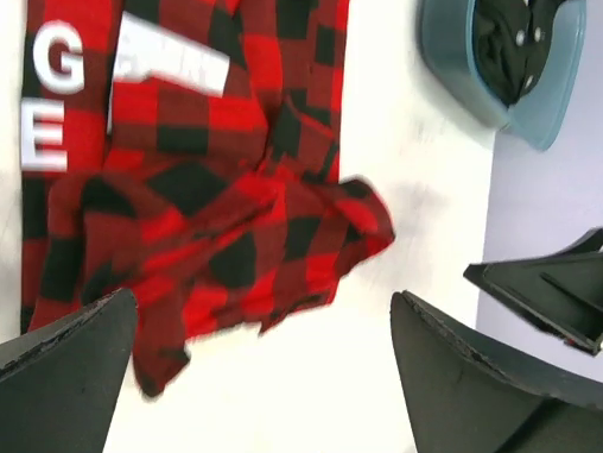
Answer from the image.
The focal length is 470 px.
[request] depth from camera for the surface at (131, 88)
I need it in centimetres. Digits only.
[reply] 28.1
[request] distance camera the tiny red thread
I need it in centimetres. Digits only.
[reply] no tiny red thread in view
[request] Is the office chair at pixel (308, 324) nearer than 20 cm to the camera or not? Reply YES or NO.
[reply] office chair not found
